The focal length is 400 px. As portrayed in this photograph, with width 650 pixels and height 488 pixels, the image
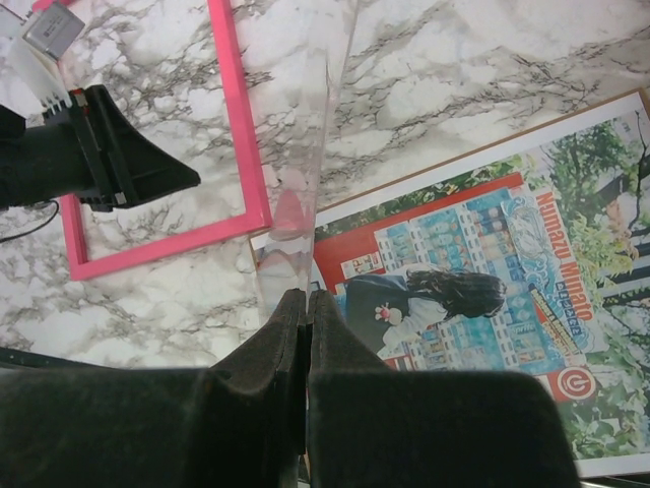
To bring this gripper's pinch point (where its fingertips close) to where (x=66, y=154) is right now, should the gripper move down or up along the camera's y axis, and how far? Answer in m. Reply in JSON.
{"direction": "up", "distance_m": 0.091}

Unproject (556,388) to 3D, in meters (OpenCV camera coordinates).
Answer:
(0.200, 0.125, 0.346)

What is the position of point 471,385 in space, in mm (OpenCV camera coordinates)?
(12, 12, 33)

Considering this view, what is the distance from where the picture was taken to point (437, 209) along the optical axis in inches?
15.28

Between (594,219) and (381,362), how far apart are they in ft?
1.120

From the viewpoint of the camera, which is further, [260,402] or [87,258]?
[87,258]

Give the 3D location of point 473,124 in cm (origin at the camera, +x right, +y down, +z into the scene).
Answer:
(14.0, -11.7, 38.1)

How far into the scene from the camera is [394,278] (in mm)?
403

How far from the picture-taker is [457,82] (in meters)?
0.386

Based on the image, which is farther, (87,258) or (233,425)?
(87,258)

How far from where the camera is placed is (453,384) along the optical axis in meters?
0.033

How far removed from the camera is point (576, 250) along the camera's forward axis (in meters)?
0.343

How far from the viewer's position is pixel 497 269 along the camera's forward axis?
36.6cm

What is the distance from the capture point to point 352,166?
1.400 ft

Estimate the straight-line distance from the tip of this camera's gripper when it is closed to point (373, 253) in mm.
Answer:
268

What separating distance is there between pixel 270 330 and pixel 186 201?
45.2cm

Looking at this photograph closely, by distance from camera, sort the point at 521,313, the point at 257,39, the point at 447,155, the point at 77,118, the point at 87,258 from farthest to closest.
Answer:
1. the point at 87,258
2. the point at 257,39
3. the point at 447,155
4. the point at 521,313
5. the point at 77,118

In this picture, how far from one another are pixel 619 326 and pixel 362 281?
0.228 m

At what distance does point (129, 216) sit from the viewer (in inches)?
21.71

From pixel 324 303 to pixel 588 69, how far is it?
0.361 meters

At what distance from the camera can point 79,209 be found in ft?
1.939

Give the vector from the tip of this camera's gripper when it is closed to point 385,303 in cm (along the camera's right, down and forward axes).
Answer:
(6.5, 3.9, 25.7)

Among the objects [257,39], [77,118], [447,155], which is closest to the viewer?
[77,118]

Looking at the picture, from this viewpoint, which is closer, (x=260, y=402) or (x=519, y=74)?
(x=260, y=402)

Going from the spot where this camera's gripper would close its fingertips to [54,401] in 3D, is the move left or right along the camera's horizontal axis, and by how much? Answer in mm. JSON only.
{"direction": "left", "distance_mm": 16}

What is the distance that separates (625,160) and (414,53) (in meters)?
0.215
